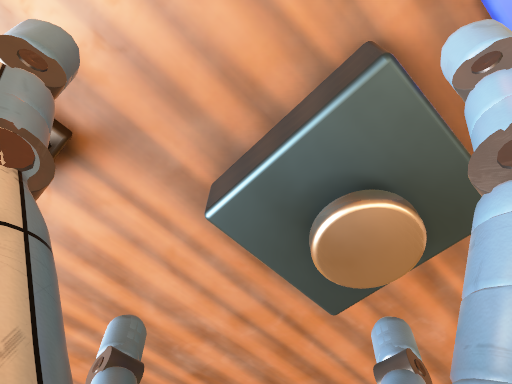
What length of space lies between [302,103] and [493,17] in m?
0.119

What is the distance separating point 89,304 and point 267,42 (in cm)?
29.1

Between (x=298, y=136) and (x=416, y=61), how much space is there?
94 millimetres

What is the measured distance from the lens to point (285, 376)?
0.408 meters

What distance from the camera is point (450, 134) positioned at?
209mm

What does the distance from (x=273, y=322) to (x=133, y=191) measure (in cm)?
18.9

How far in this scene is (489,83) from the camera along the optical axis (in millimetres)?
77

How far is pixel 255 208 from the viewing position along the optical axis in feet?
0.777

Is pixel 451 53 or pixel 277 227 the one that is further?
pixel 277 227

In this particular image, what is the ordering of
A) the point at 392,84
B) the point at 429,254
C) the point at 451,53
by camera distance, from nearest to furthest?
the point at 451,53, the point at 392,84, the point at 429,254

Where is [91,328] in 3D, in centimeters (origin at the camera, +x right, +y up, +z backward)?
(-16.7, -13.9, -37.0)

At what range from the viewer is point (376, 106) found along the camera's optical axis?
0.658 ft

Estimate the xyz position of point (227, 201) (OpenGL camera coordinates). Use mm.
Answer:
(-18, -6, -235)

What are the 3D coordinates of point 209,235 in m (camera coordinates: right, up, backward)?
(-0.039, -0.037, -0.306)

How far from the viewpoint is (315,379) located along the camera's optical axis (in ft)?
1.345

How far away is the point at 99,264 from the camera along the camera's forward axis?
325 mm

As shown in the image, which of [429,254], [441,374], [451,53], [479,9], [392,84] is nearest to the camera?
[451,53]

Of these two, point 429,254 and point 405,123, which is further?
point 429,254

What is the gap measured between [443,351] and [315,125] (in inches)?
12.34

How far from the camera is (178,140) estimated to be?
262 millimetres

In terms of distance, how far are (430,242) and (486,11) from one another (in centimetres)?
14.6

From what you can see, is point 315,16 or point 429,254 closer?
point 315,16

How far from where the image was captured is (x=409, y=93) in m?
0.196
